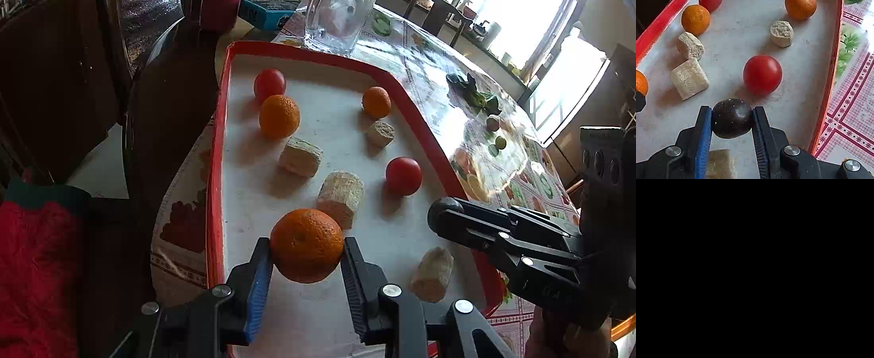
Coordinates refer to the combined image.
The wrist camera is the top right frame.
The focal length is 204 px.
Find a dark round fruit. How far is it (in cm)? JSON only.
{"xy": [732, 118], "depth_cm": 11.5}
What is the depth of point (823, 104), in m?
0.134
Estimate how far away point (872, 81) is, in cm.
14.7
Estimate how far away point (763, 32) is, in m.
0.217
